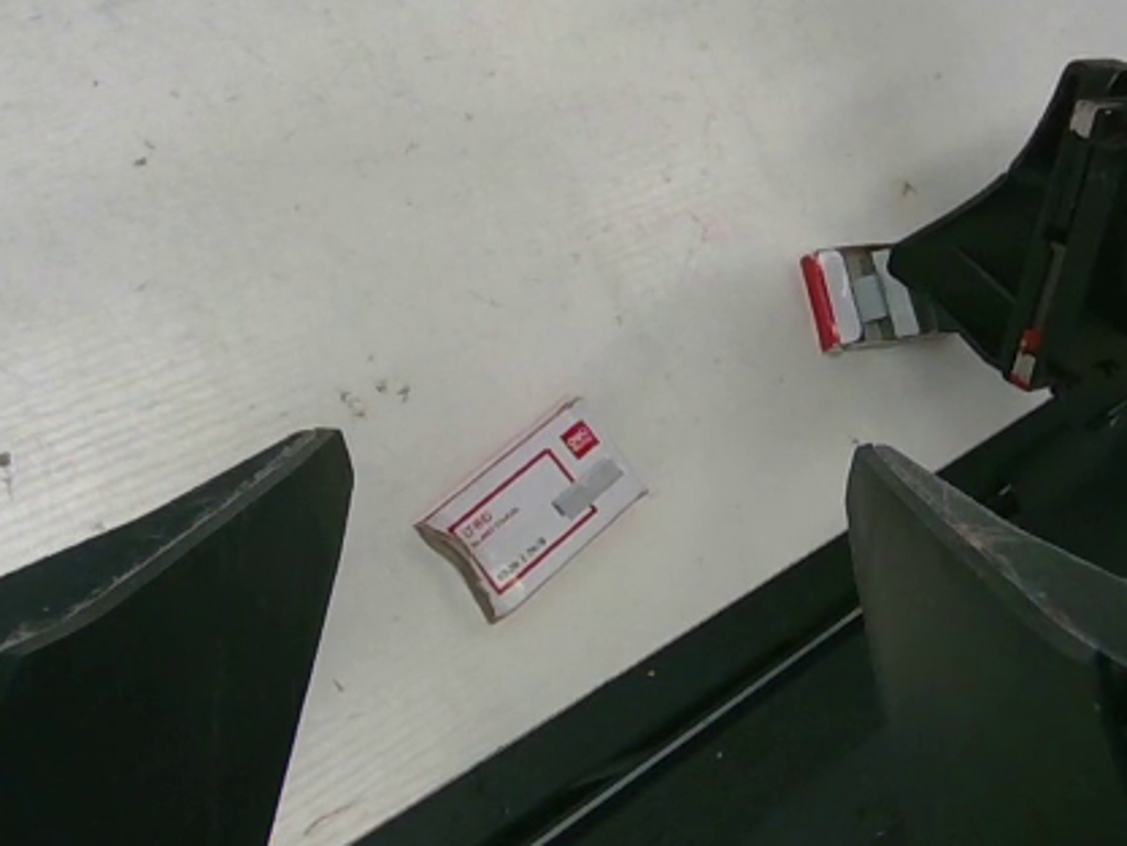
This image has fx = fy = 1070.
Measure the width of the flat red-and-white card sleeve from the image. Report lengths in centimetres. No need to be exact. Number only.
4
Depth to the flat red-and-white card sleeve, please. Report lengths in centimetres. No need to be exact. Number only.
34
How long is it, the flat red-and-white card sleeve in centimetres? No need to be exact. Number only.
6
